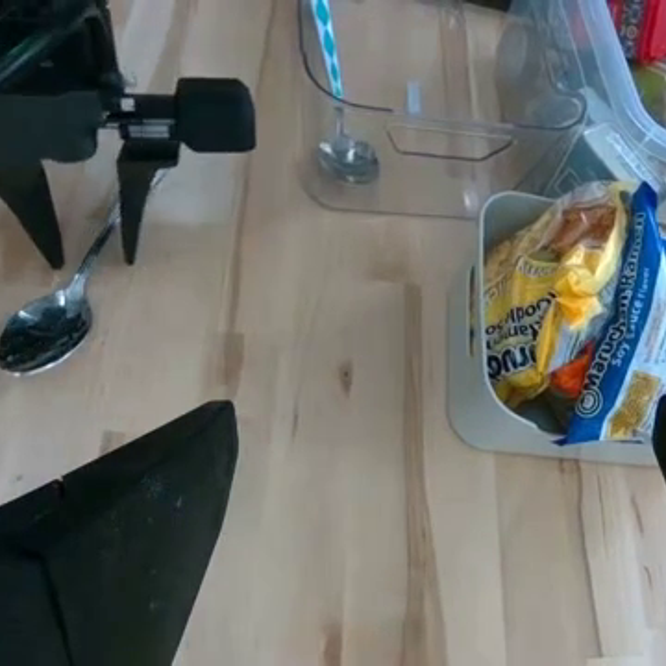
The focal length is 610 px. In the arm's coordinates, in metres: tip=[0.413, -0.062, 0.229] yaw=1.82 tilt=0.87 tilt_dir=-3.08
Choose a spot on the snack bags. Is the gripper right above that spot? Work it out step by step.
Snack bags: pixel (650, 324)
Going straight down, the gripper lands at: (329, 573)
Gap right in the image ~ 0.138 m
Gap up in the image ~ 0.104 m
Image right, in the arm's axes = (cos(yaw), sin(yaw)) = (cos(1.82), sin(1.82)) = (-0.247, 0.969)
Image up, in the arm's axes = (-sin(yaw), cos(yaw)) = (-0.969, -0.247)
Move = gap right * image right + gap up * image up = 0.138 * (-0.247, 0.969) + 0.104 * (-0.969, -0.247) = (-0.135, 0.108) m
Target = tip + move = (0.413, -0.062) + (-0.135, 0.108) = (0.278, 0.046) m
Length of the move = sqrt((-0.135)**2 + 0.108**2) = 0.173 m
Lined up (within 0.02 m)? 0.173 >= 0.02, so no
